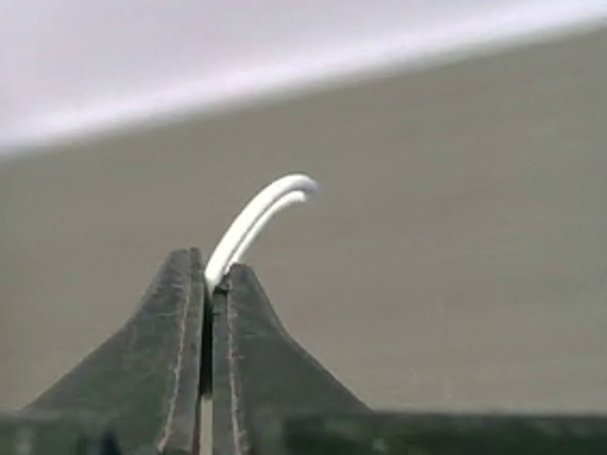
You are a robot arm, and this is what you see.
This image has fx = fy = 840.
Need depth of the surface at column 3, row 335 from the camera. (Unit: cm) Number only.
71.4

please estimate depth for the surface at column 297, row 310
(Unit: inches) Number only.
24.1

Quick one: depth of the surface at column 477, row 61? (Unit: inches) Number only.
28.0

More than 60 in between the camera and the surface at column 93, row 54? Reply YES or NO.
NO

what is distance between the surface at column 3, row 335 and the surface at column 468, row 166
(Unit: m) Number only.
0.415

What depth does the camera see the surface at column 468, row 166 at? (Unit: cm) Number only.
63.8

